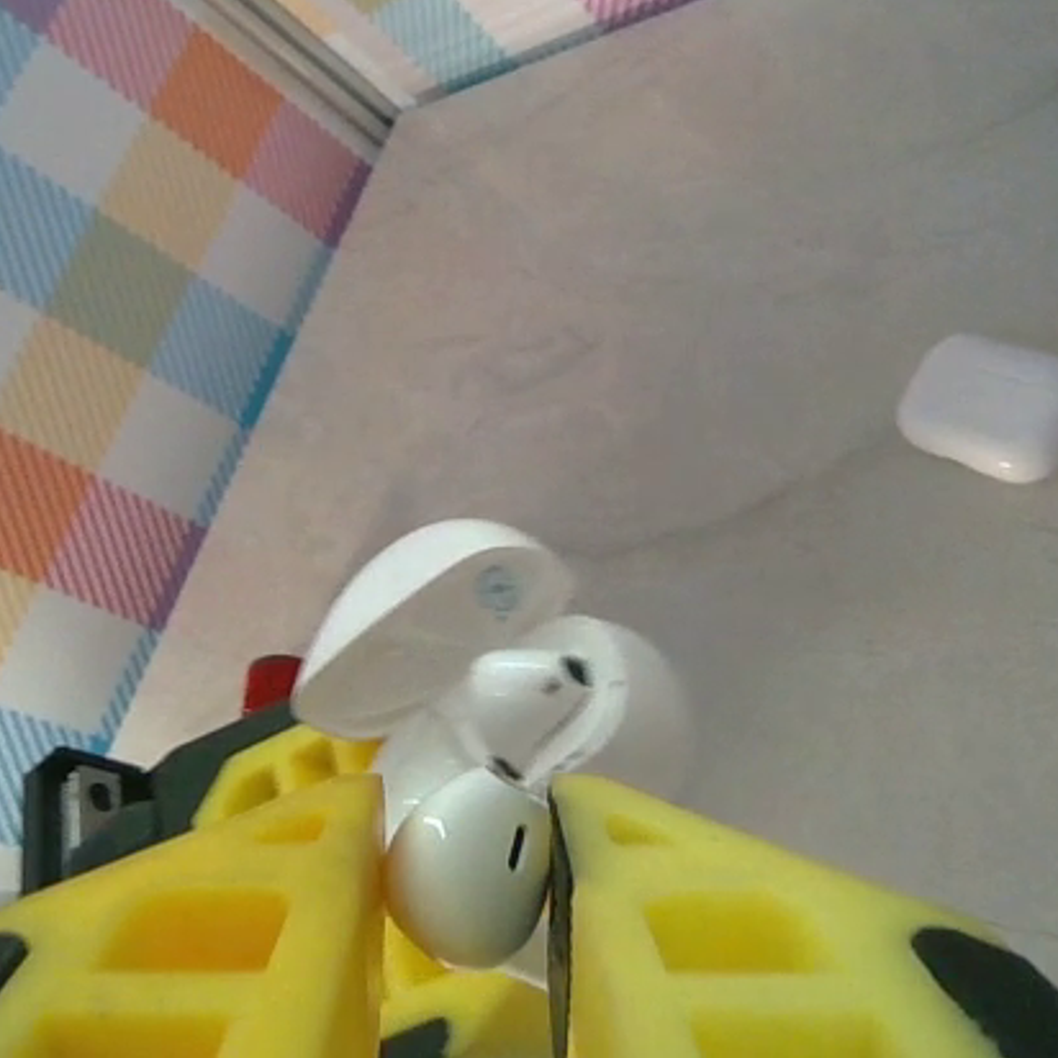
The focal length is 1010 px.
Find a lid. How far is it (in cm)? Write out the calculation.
Position in the image: (450, 597)
Endpoints: (374, 559), (457, 680)
Apparent span = √((457 - 374)² + (680 - 559)²) = 147 px
Physical span ≈ 2.1 cm
Distance = focal length × physical span / apparent span = 1010 × 2.1 / 147 = 14.4 cm
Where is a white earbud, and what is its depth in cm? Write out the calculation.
Position in the image: (468, 861)
Endpoints: (417, 944), (530, 794)
Apparent span = √((530 - 417)² + (944 - 794)²) = 188 px
Physical span ≈ 1.5 cm
Distance = focal length × physical span / apparent span = 1010 × 1.5 / 188 = 8.1 cm
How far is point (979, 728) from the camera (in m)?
0.31
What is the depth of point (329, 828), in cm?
7.8
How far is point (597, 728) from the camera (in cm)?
12.6
